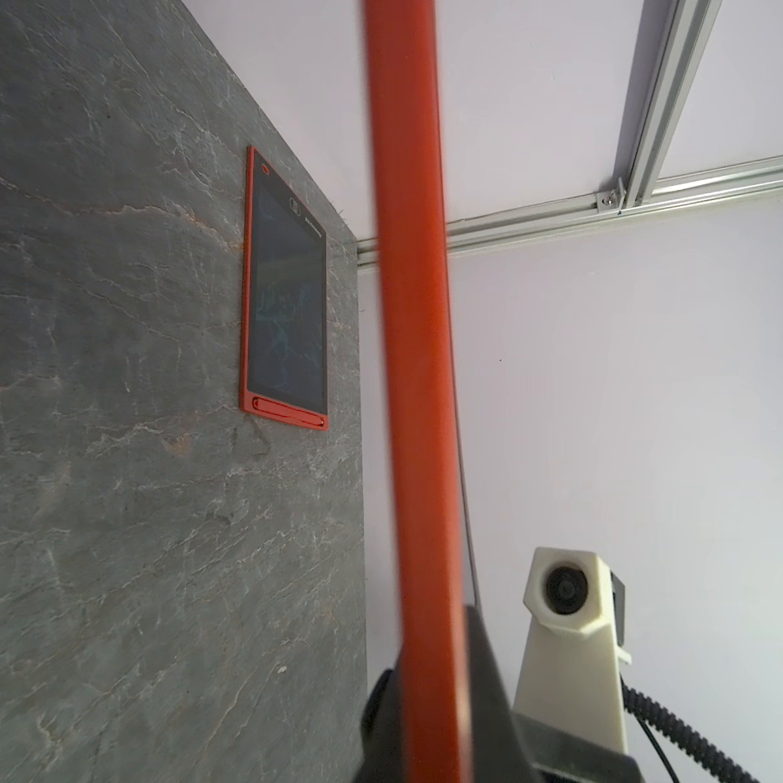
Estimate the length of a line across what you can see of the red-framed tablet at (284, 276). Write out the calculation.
Actual span ≈ 22.3 cm
Opposite edges: (284, 181), (284, 422)
Apparent span = 422 - 181 = 241 px
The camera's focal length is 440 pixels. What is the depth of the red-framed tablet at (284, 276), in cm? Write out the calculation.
Depth = focal length * actual span / apparent span = 440 * 22.3 / 241 = 40.7 cm
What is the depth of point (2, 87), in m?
0.198
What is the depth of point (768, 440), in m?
0.547
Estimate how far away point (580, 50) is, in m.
0.410
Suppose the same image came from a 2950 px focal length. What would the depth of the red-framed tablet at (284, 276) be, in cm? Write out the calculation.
Depth = focal length * actual span / apparent span = 2950 * 22.3 / 241 = 273.0 cm
